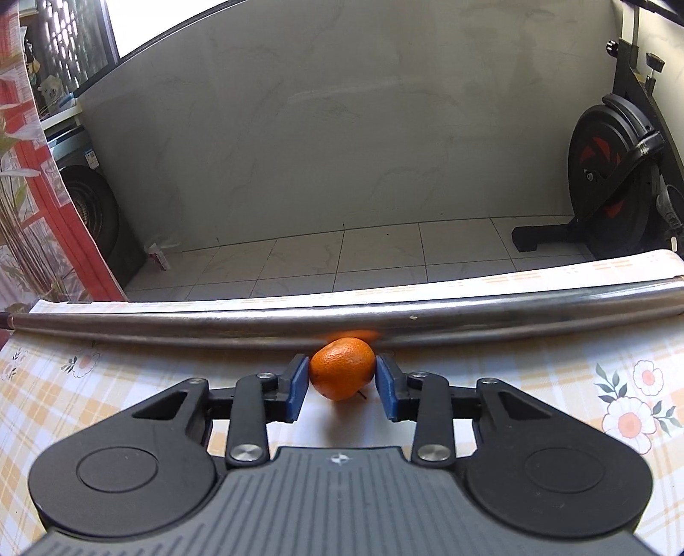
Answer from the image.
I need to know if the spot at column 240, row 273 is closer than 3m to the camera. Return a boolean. True
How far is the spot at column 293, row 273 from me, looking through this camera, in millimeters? 1090mm
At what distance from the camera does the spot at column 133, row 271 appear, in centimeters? 134.4cm
